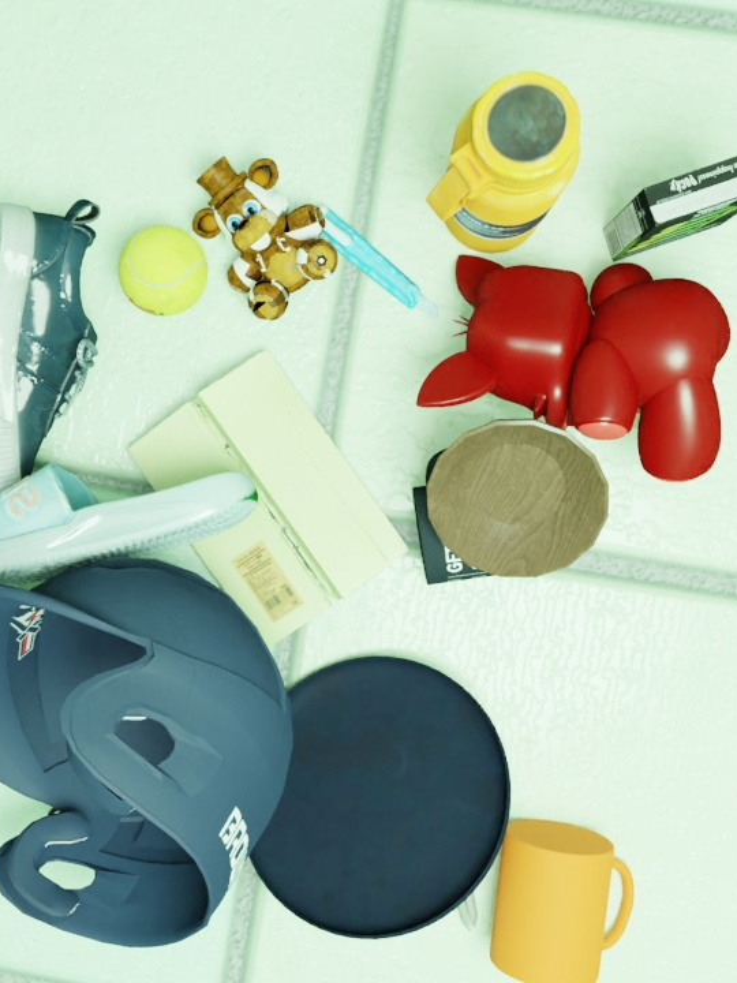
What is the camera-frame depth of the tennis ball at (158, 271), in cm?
91.1
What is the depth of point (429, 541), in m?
0.850
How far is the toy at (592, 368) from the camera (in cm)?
85.9
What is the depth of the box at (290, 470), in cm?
92.4
